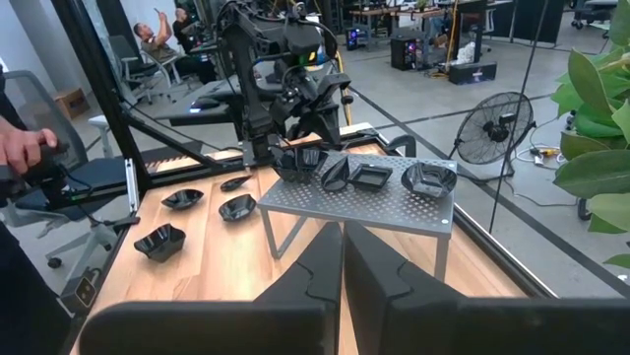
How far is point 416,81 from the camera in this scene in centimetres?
443.7

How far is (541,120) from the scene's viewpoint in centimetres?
288.9

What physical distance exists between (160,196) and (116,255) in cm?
23.7

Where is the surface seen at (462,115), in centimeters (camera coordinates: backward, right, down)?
(-323.5, 151.8, -64.5)

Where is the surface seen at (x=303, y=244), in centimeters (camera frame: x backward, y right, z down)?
(-66.3, -1.8, 13.2)

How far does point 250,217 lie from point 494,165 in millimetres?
2199

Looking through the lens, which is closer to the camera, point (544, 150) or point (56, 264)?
point (56, 264)

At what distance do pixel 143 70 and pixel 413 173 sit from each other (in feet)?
18.758

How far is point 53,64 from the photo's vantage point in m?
5.343

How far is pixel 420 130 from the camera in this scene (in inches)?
119.54

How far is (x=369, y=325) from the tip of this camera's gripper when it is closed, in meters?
0.039

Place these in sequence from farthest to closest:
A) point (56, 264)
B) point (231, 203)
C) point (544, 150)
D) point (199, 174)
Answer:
point (544, 150) → point (56, 264) → point (199, 174) → point (231, 203)

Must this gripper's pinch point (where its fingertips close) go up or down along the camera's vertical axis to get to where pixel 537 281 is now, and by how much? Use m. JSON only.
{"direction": "down", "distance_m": 0.141}

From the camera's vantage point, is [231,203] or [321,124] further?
[231,203]

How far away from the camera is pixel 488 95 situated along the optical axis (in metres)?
3.632

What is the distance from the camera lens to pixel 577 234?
1.742 meters

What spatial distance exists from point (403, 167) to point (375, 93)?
3.816 meters

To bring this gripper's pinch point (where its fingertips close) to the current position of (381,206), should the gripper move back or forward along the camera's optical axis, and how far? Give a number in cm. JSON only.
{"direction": "forward", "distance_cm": 40.0}

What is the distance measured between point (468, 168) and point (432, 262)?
2.057 meters

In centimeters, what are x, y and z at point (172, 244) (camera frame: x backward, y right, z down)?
(-67.2, -29.3, 13.5)

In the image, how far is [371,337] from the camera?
0.237 feet

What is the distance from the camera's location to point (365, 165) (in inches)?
23.39

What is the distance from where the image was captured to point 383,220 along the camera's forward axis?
1.586 feet

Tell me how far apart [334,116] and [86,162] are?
82.03 inches

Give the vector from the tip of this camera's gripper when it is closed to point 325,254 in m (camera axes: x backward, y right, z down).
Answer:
(0.032, -0.007, 0.000)

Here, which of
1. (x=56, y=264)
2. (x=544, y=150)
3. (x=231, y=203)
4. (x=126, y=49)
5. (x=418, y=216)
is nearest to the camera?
(x=418, y=216)

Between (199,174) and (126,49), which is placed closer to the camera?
(199,174)
